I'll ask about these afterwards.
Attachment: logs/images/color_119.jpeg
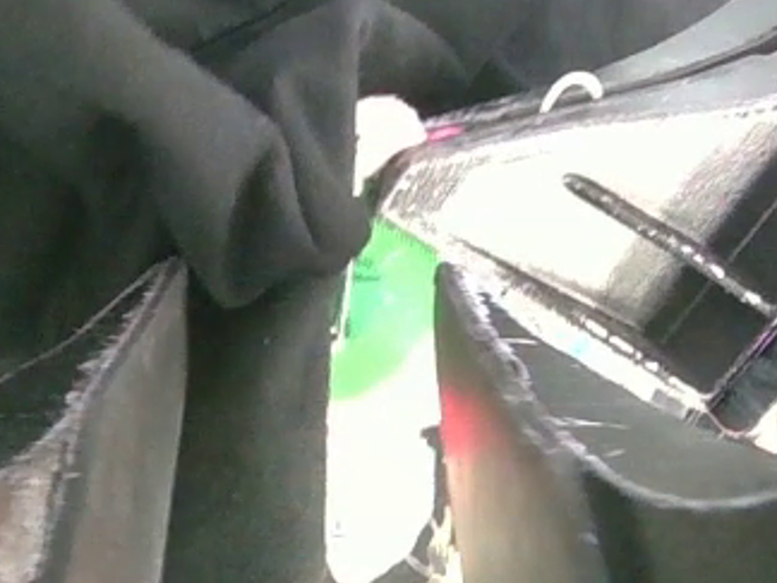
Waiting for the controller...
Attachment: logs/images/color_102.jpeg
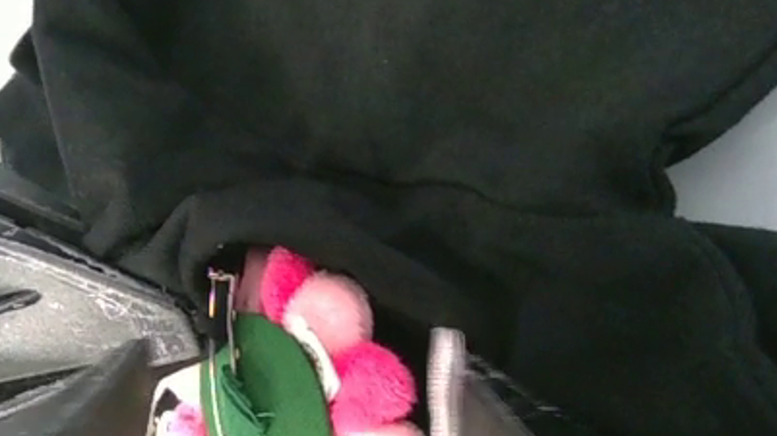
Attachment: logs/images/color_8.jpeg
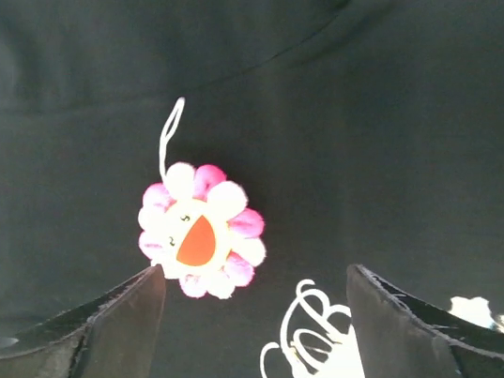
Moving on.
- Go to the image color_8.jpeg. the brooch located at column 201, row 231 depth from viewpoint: 17 cm
